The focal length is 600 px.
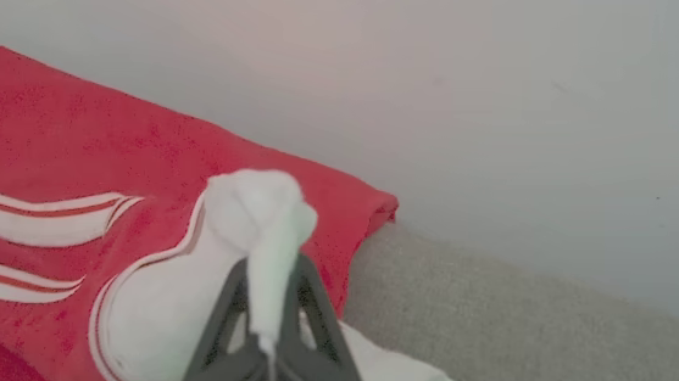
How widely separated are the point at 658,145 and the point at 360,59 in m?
0.20

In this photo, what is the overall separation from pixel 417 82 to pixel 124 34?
244 mm

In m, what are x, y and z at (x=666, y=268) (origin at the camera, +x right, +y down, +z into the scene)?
(0.239, 0.058, 0.475)

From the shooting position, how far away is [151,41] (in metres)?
0.48

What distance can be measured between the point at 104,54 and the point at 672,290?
0.49m

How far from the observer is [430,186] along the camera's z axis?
495 millimetres

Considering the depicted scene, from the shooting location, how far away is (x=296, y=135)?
0.50 m

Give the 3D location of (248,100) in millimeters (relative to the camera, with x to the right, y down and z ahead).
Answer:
(-76, -75, 494)

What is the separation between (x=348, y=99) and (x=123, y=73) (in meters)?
0.21

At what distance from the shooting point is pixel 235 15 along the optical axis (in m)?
0.44

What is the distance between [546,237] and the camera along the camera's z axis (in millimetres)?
491

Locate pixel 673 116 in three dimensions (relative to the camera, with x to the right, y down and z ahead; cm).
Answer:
(20.0, -4.5, 39.4)

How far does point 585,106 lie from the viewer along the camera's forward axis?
409mm

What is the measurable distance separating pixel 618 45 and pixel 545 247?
0.18 m

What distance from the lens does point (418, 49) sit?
1.370 feet

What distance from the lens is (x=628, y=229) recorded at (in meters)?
0.46

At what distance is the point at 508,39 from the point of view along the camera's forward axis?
394 millimetres
